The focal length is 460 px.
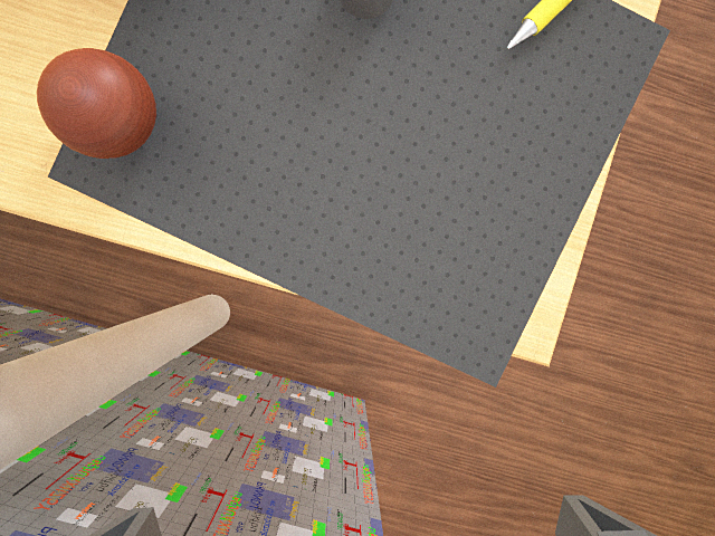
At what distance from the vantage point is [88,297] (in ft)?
3.76

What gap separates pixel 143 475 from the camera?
0.60 m

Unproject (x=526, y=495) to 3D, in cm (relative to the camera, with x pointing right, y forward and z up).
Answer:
(43.9, 119.9, -59.0)

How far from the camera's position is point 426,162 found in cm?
28.8

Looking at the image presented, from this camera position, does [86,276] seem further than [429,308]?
Yes

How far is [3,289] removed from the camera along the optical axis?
3.736ft

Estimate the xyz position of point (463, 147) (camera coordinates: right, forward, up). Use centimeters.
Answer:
(6.6, 28.8, 7.5)

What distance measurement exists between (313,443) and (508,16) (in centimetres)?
74.8

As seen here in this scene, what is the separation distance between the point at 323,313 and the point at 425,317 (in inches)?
34.87

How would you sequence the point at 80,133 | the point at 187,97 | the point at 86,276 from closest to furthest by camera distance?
the point at 80,133
the point at 187,97
the point at 86,276

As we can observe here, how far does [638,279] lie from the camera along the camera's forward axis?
46.64 inches

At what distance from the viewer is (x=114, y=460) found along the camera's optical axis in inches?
24.13

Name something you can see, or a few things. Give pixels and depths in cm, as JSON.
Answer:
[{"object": "ball", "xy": [96, 103], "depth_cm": 22.9}]

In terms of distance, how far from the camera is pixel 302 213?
0.29 meters

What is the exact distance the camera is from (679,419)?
120.3 cm

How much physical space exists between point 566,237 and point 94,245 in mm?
1154

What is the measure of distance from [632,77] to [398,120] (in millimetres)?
150

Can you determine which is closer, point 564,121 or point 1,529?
point 564,121
